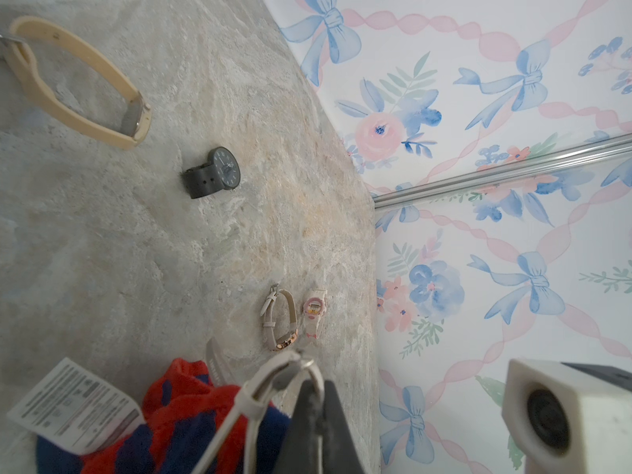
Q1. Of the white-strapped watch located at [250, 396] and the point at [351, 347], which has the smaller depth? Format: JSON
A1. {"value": "white-strapped watch located at [250, 396]"}

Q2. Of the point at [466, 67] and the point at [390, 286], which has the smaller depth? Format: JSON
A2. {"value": "point at [466, 67]"}

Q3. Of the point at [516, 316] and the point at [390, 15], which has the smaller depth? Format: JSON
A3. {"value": "point at [390, 15]"}

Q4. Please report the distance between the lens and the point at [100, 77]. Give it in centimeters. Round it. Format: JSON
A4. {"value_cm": 19}

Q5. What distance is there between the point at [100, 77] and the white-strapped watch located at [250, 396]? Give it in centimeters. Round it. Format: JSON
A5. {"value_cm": 23}

